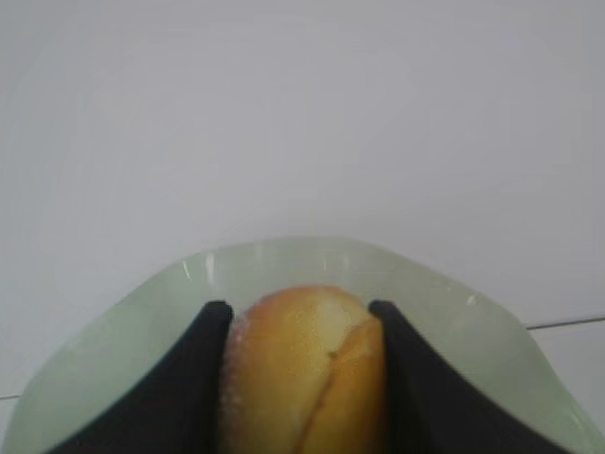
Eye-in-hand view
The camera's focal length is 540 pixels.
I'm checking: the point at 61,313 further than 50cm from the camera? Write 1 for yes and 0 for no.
0

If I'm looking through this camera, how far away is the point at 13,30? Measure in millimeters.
Around 478mm.

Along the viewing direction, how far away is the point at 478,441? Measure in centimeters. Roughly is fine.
It's 7cm away.

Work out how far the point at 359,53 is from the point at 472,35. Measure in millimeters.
Roughly 98mm in a straight line.

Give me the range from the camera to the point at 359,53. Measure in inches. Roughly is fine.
Roughly 17in from the viewpoint.

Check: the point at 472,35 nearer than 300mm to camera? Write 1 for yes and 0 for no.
0

